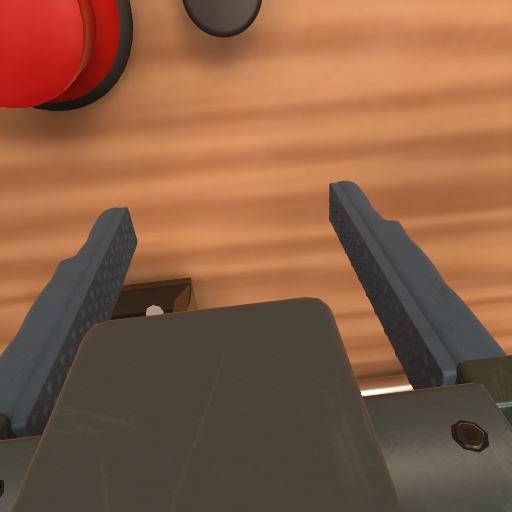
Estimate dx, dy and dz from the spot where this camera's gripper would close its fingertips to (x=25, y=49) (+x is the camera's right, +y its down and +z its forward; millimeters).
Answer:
(-101, -82, 28)

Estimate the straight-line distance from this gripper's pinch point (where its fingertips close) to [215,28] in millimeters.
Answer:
121

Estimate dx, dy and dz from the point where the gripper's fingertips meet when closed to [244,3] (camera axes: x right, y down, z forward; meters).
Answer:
(0.004, -0.118, 0.050)

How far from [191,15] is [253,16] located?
0.034 metres

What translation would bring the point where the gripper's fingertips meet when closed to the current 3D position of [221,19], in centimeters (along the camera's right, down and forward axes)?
(-0.9, -11.1, 5.3)

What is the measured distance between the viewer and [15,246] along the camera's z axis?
1.049 feet

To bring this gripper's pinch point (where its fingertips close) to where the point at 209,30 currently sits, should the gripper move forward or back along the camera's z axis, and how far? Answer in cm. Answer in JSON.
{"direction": "forward", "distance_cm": 5.6}

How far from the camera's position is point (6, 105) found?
21.1 centimetres

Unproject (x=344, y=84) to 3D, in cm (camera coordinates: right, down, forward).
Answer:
(6.0, -11.6, 27.3)

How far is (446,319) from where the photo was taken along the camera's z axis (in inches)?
3.53

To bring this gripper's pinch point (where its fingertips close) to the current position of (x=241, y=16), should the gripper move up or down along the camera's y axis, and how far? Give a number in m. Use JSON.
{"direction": "up", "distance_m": 0.113}

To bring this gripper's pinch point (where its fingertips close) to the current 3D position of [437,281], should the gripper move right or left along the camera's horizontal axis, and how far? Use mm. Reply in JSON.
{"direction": "right", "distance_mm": 56}

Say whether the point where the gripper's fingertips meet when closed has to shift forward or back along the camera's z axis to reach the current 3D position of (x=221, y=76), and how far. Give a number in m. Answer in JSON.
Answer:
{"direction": "forward", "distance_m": 0.098}

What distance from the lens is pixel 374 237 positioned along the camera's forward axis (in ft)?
0.404

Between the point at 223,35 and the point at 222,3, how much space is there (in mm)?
15

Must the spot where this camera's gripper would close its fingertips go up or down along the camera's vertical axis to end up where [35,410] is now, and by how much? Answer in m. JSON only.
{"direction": "down", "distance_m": 0.049}

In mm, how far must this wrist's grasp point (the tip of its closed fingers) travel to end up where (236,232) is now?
159

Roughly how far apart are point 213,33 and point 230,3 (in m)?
0.017

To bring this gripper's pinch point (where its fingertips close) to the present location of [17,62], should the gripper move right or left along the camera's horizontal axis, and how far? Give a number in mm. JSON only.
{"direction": "left", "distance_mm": 107}

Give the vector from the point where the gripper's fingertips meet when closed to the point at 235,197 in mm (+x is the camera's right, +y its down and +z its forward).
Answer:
(-6, -27, 143)
